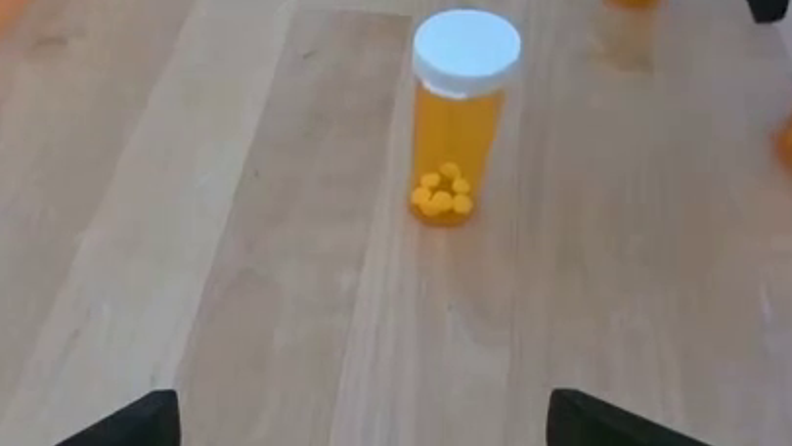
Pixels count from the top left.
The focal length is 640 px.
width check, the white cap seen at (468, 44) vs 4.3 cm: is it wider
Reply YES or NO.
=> NO
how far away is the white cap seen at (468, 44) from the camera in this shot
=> About 156 mm
